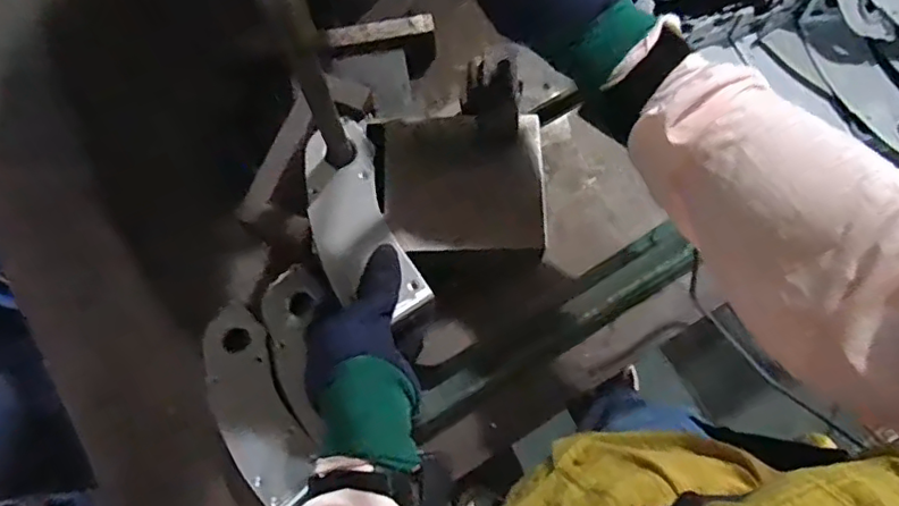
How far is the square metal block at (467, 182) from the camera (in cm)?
51.9
